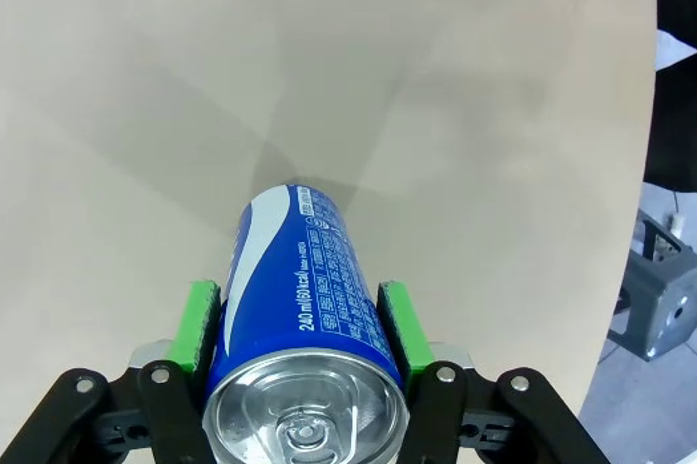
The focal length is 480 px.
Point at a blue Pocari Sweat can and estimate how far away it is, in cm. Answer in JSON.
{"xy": [306, 404], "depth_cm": 10.4}
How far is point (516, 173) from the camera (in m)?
0.26
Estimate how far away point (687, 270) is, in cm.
95.4
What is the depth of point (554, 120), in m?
0.25
